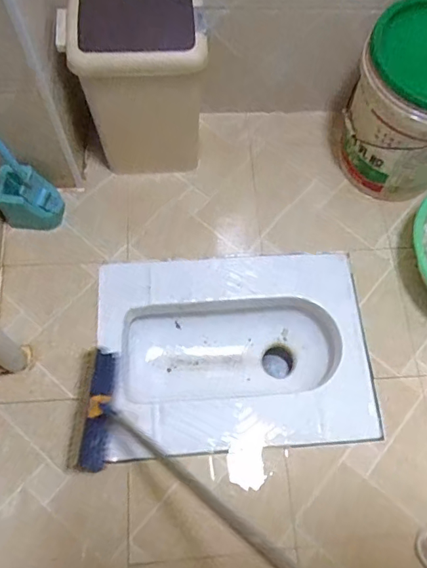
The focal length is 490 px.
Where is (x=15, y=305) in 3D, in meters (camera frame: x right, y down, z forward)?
(-0.418, 0.047, 1.042)

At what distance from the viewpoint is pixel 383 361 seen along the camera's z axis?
1.007 m

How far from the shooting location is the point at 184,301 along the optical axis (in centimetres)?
105.3

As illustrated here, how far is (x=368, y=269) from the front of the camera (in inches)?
42.47

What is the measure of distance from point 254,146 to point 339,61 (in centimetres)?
27.4

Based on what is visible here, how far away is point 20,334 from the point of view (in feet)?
3.324

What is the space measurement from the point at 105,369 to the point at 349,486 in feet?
1.707

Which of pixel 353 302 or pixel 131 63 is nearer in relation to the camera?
pixel 131 63

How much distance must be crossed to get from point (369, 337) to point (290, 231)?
298mm

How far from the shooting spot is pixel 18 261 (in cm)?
108.5

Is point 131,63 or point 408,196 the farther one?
point 408,196

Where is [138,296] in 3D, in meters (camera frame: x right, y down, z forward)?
(-0.162, 0.027, 1.052)

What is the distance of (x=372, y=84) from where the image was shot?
36.78 inches

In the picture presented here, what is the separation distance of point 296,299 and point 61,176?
58.8 centimetres

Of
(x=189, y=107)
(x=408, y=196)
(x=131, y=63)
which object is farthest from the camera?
(x=408, y=196)

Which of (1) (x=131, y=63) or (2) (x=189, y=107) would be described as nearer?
(1) (x=131, y=63)

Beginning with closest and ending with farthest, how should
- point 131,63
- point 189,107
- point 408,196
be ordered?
point 131,63, point 189,107, point 408,196

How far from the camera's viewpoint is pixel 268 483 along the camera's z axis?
92.2 cm

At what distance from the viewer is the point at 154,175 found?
115.5 cm

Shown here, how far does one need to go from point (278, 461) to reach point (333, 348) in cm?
27.7

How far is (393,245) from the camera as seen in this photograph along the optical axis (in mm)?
1116

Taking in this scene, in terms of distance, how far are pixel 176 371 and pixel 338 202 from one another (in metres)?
0.559

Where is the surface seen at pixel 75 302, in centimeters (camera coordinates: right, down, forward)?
(-29.6, 4.0, 105.8)
